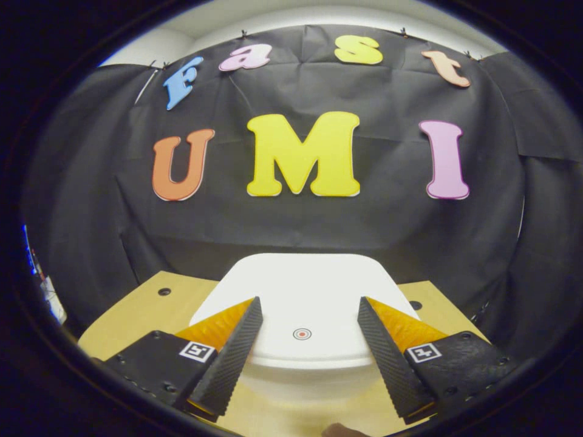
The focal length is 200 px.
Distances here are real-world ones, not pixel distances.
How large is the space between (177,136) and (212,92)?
0.239m

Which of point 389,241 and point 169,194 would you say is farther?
point 169,194

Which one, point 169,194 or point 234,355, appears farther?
point 169,194

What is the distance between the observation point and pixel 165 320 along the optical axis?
40.9 cm

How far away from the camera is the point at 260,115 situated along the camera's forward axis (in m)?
0.548

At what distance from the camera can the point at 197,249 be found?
2.144ft

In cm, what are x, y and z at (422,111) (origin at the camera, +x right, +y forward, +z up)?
(40.7, 42.5, 40.6)

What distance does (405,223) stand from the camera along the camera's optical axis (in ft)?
1.673

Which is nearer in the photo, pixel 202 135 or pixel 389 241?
pixel 389 241

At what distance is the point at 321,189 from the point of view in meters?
0.558

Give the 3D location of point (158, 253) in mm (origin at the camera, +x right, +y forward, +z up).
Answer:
(-600, 704, -166)

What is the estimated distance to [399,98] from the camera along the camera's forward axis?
44.4 centimetres

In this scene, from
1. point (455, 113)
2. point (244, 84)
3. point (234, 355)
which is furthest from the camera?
point (244, 84)

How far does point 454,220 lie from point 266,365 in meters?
0.669

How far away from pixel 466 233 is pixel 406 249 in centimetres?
25.1

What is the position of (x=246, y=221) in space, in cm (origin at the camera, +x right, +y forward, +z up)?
(-14.6, 61.4, -1.1)

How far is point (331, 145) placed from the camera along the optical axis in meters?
0.525

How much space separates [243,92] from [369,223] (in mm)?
673

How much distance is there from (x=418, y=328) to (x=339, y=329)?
0.069 metres

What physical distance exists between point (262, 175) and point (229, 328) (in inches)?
21.08

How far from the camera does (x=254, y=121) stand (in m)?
0.554

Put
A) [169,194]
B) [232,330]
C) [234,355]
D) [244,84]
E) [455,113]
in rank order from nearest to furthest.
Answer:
[234,355] → [232,330] → [455,113] → [244,84] → [169,194]

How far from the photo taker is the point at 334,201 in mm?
558
